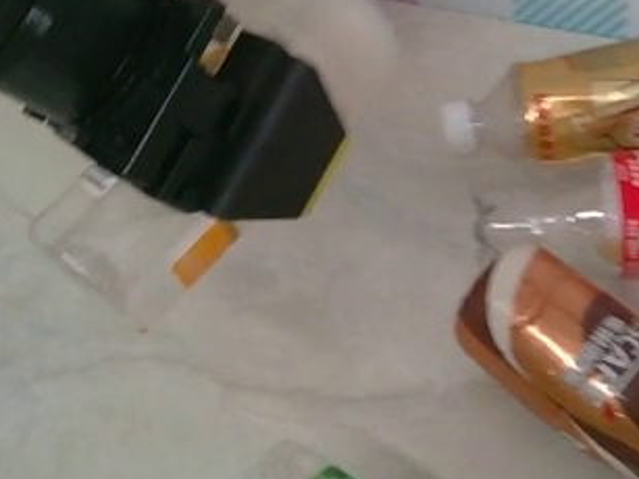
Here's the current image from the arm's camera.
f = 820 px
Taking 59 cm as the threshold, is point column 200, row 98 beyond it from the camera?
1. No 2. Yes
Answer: 1
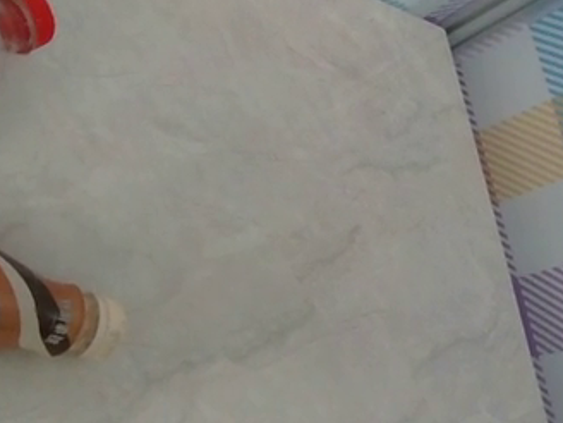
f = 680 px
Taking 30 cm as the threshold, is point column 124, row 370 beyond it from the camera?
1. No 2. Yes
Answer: 2
